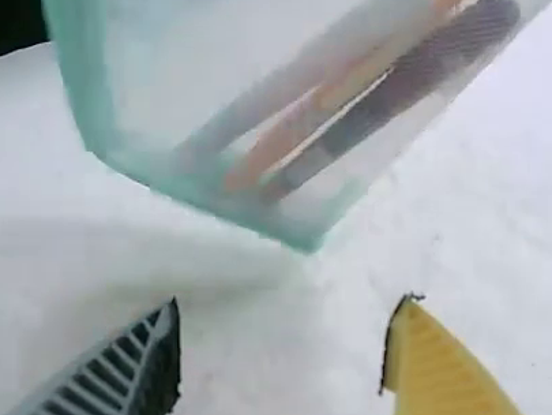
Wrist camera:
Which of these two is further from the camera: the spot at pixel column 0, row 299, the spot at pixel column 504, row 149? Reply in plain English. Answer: The spot at pixel column 504, row 149 is deeper.
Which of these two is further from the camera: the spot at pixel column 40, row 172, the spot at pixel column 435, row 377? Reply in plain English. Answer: The spot at pixel column 40, row 172 is deeper.
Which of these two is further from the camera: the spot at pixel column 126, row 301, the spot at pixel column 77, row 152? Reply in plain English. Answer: The spot at pixel column 77, row 152 is deeper.
